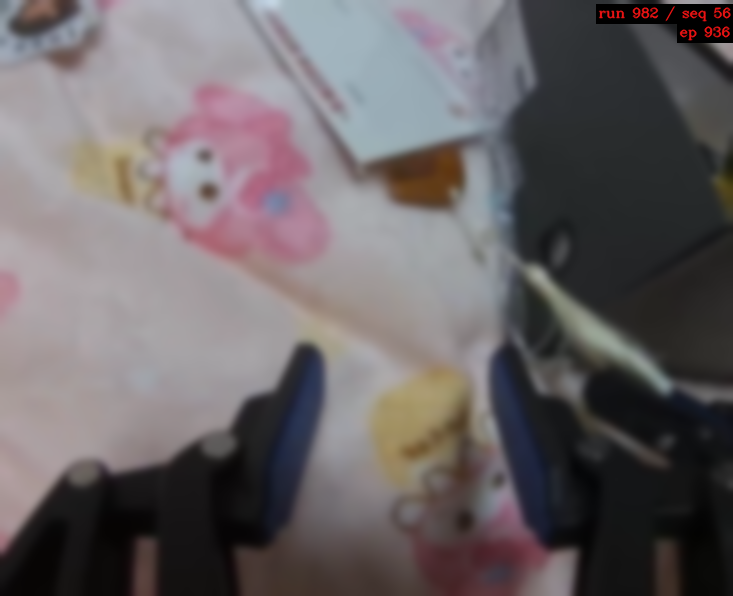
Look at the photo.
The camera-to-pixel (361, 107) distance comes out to 20 cm.
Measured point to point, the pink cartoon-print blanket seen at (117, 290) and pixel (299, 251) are 6 cm apart.
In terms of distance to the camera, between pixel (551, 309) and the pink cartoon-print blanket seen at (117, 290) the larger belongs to pixel (551, 309).
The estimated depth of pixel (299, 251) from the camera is 16 cm.
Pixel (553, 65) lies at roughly 20 cm from the camera.
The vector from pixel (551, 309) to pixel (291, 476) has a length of 13 cm.
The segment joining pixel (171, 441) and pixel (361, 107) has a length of 16 cm.
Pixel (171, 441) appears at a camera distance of 12 cm.
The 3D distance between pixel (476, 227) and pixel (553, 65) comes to 10 cm.
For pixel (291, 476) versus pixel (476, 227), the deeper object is pixel (476, 227).
